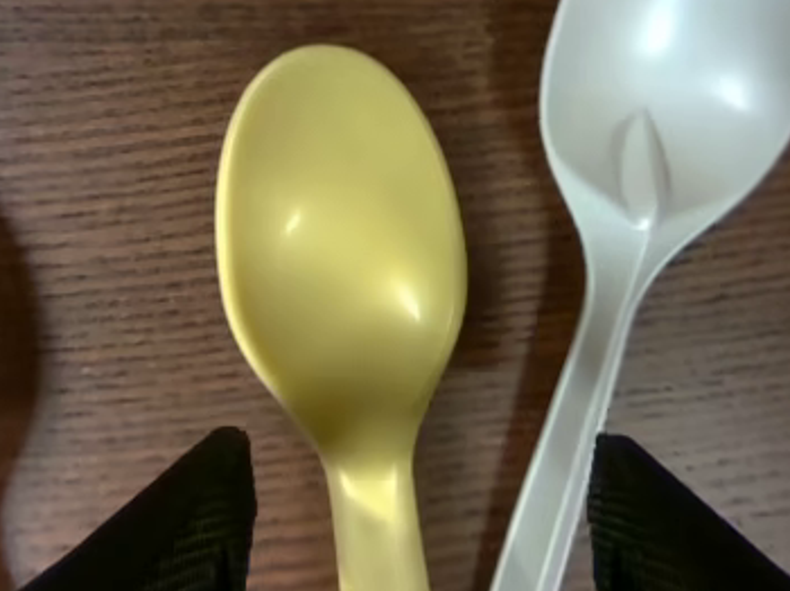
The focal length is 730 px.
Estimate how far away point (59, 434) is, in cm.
10.8
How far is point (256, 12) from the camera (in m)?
0.10
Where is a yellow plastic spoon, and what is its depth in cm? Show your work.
Location: (339, 219)
Edges: (231, 325), (459, 325)
Size in pixels = 459 - 231 = 228 px
Real size ≈ 2.9 cm
Distance from the camera = focal length * real size / size in pixels = 730 * 2.9 / 228 = 9.3 cm
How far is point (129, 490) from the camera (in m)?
0.11
